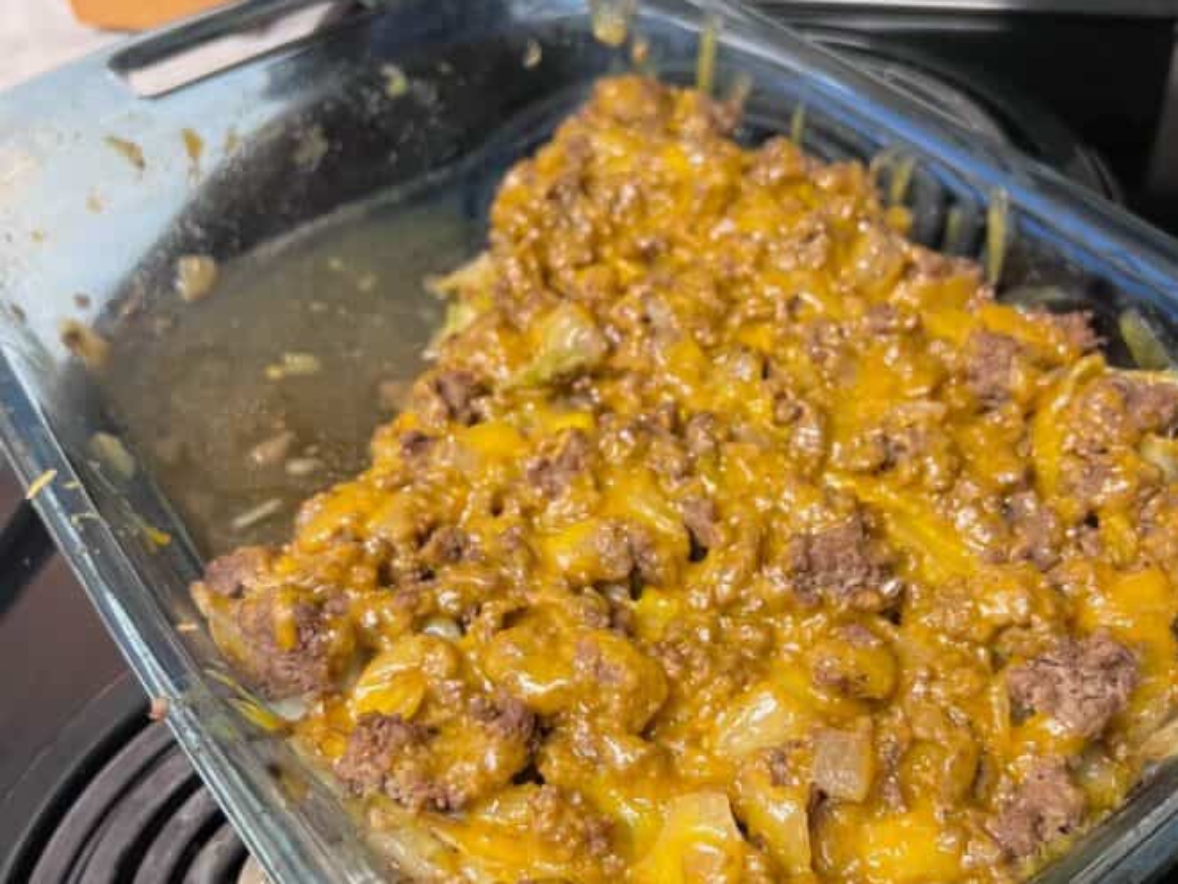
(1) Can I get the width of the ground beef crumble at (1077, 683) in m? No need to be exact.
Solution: 0.02 metres
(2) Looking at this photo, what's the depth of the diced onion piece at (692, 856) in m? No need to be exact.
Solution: 0.46 metres
